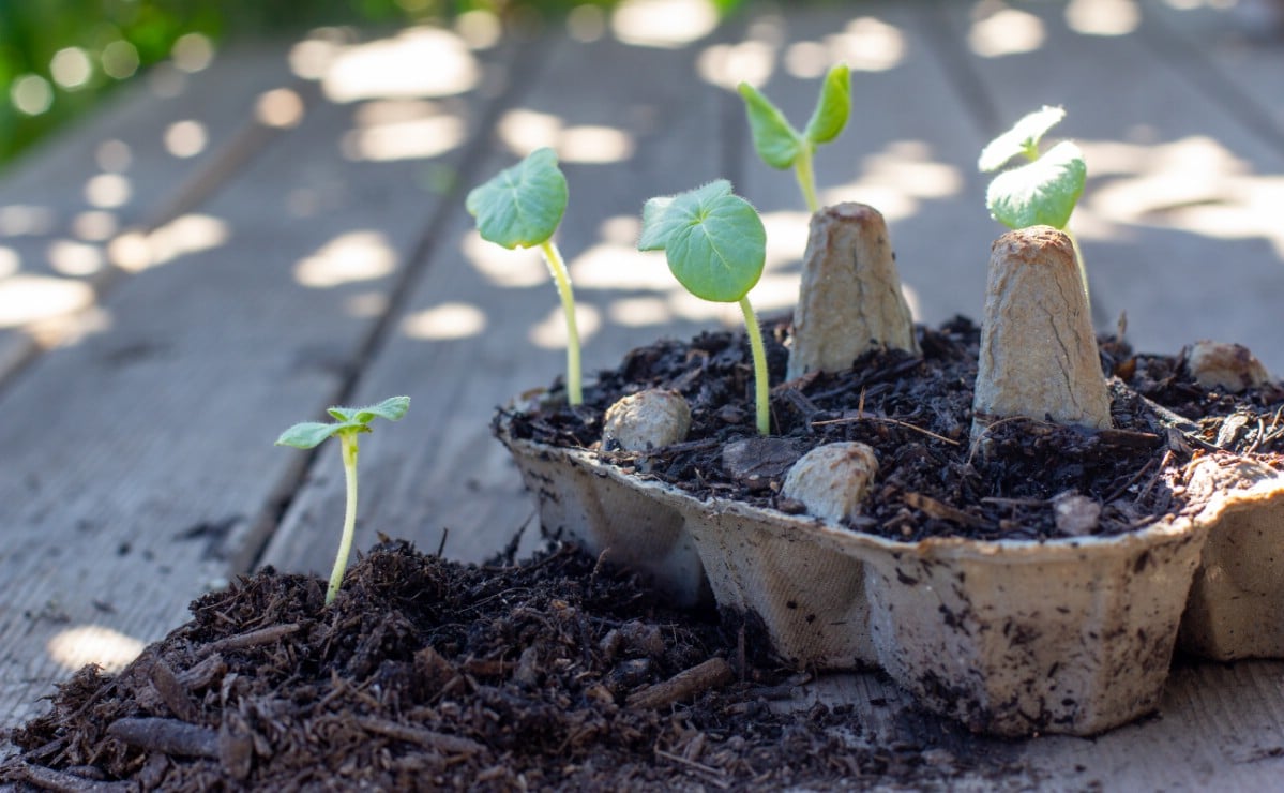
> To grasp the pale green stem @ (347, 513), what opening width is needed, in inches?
Approx. 0.1 in.
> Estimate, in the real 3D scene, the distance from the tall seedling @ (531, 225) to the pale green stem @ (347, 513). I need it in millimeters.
Approx. 80 mm.
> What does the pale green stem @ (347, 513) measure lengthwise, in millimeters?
Approx. 39 mm.
